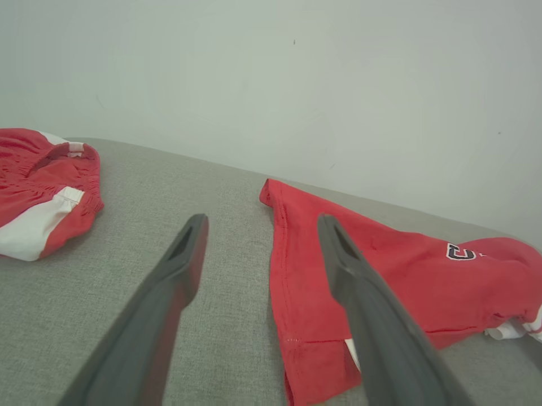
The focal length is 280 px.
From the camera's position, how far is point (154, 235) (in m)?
0.28

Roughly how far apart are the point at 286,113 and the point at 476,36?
0.45 metres

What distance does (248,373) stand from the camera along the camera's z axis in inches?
7.60

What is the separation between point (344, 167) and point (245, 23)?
408 millimetres

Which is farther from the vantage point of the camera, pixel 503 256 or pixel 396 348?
pixel 503 256

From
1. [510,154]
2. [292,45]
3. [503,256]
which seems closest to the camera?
[503,256]

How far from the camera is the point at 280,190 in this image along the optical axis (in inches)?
13.96

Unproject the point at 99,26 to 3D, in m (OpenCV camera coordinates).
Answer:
(-0.365, -0.379, 0.559)

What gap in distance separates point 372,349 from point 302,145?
2.181 feet

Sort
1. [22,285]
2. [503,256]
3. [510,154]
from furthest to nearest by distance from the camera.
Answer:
[510,154] > [503,256] > [22,285]

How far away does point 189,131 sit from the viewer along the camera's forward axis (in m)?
0.67

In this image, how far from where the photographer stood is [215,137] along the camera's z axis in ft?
2.23

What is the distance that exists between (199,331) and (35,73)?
73.3 centimetres

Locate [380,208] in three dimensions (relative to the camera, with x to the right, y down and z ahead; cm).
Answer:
(20.6, 1.1, 52.7)

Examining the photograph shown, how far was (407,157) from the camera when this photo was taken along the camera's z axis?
0.74 meters

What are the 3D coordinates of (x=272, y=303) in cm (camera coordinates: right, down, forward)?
(0.2, 8.8, 23.7)

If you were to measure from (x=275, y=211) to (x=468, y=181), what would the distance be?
2.281 feet

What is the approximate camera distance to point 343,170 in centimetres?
74.0

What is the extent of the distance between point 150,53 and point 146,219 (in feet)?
1.55

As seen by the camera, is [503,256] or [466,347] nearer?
[466,347]

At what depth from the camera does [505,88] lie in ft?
2.22

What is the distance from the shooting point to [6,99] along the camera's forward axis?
600 mm
